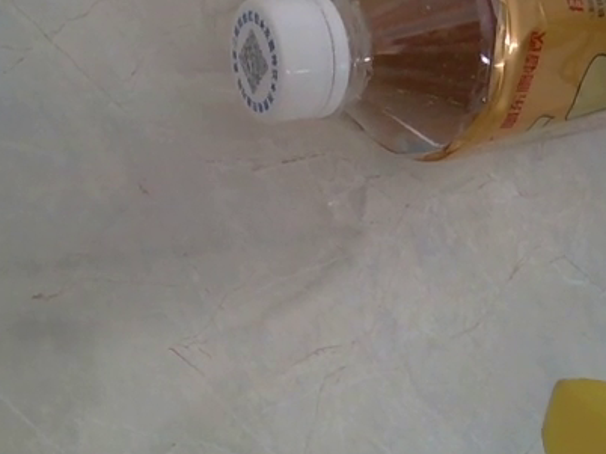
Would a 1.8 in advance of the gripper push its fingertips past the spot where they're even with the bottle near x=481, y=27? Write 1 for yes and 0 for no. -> 0
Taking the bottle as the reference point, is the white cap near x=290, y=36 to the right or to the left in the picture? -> left
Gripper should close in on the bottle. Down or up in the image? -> up
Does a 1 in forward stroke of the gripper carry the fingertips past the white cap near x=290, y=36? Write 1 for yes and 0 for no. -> 0
